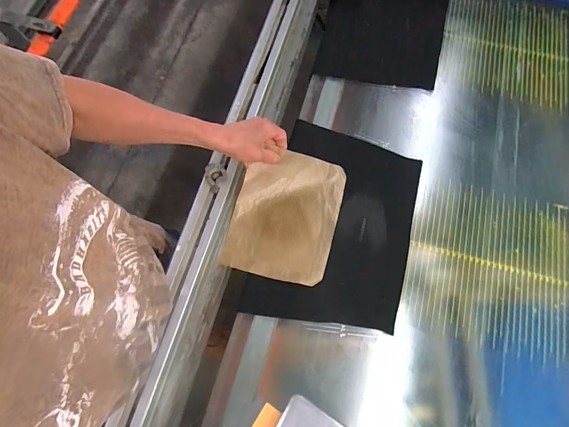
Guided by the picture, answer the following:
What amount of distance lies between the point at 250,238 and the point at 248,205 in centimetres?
6.1

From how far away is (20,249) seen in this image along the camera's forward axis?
0.215 metres

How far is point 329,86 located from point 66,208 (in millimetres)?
570

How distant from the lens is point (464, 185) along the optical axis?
2.005 ft

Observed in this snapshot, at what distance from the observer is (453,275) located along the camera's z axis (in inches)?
21.85

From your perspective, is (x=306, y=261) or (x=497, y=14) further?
(x=497, y=14)

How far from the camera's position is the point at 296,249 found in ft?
1.839

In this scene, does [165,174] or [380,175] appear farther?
[165,174]

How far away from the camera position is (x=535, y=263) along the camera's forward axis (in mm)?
566

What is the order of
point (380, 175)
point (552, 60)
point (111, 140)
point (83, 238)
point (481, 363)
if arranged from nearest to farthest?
point (83, 238)
point (111, 140)
point (481, 363)
point (380, 175)
point (552, 60)

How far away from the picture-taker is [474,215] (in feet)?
1.944

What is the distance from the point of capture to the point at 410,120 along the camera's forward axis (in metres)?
0.659

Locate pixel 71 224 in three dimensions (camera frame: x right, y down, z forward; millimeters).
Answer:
(-176, 9, 262)

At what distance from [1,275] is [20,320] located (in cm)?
3.7

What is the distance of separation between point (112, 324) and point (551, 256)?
0.706m

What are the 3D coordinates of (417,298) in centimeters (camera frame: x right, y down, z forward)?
(22.9, 14.5, 54.4)

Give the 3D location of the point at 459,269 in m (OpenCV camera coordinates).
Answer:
(0.308, 0.099, 0.558)

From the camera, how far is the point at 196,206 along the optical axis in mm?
549

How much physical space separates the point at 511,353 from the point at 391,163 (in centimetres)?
37.6

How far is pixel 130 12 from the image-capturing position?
1766 mm

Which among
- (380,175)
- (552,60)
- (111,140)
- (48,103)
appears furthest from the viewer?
(552,60)

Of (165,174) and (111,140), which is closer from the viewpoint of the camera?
(111,140)

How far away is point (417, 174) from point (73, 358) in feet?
1.962
